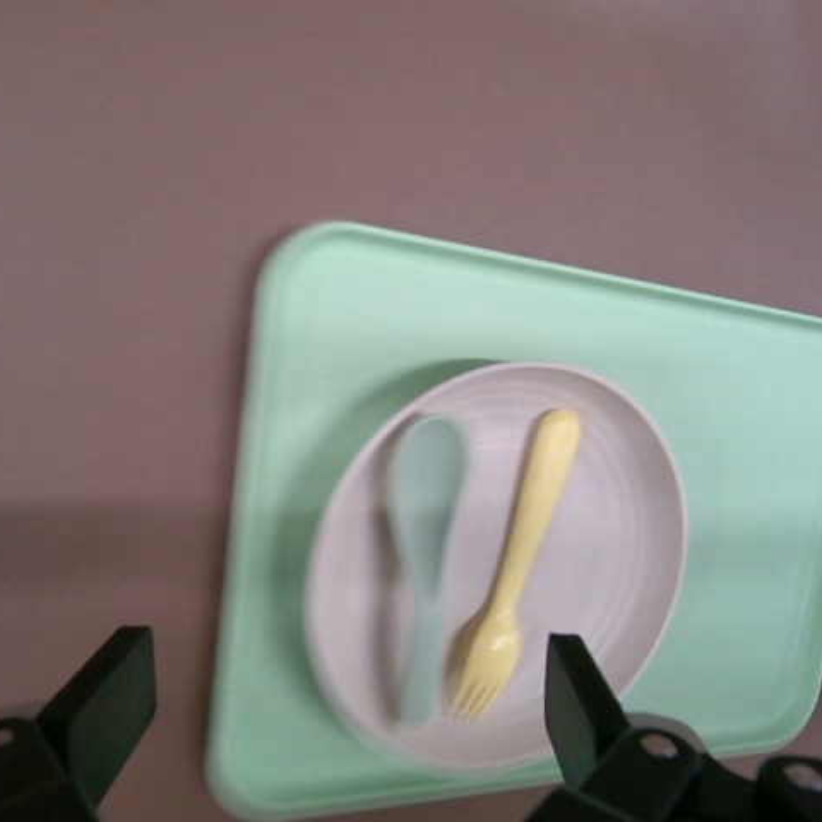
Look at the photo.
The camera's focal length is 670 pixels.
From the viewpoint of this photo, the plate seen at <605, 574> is 34.1 centimeters away.
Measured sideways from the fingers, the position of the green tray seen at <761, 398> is 22.0 centimeters right.
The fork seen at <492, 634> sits 31.3 centimeters from the camera.
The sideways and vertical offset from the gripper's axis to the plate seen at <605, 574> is 12.0 centimeters right and 3.4 centimeters down.
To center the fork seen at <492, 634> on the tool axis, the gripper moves 5.7 centimeters right and 5.3 centimeters down.
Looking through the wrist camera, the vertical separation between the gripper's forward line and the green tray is 5.5 centimeters up.
